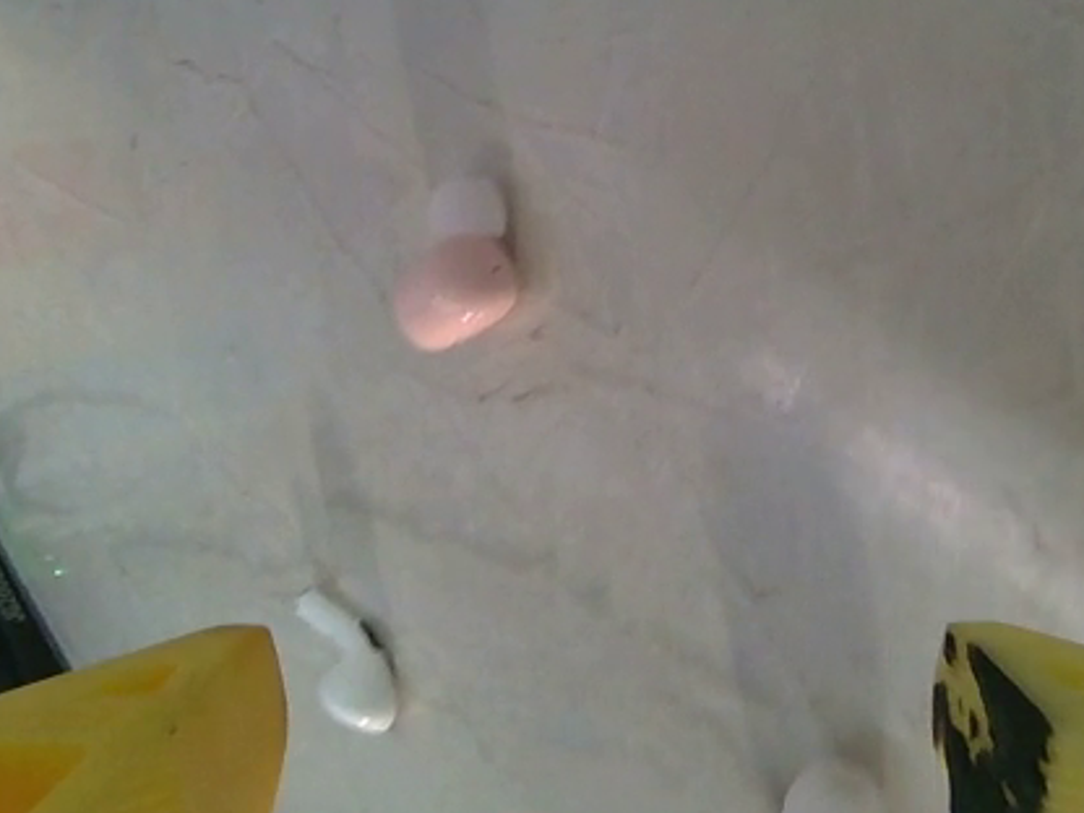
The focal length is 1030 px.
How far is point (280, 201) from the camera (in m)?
0.201
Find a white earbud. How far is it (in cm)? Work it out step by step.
Position in the image: (355, 676)
Opposite edges: (333, 597), (370, 733)
Size in pixels = √((370 − 333)² + (733 − 597)²) = 141 px
True size ≈ 2.7 cm
Distance = focal length × true size ÷ size in pixels = 1030 × 2.7 ÷ 141 = 19.7 cm
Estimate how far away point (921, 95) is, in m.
0.108
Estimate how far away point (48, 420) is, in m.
0.319
